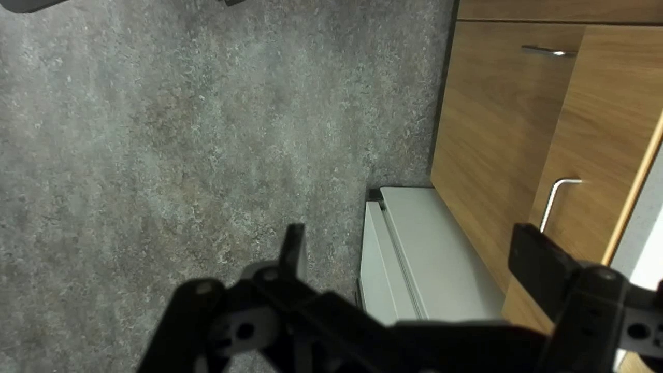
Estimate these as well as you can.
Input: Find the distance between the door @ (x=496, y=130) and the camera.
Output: 733 mm
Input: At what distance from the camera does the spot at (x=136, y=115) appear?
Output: 1192 mm
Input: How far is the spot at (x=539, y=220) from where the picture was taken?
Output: 542 mm
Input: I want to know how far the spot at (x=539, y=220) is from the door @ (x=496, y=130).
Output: 249 mm
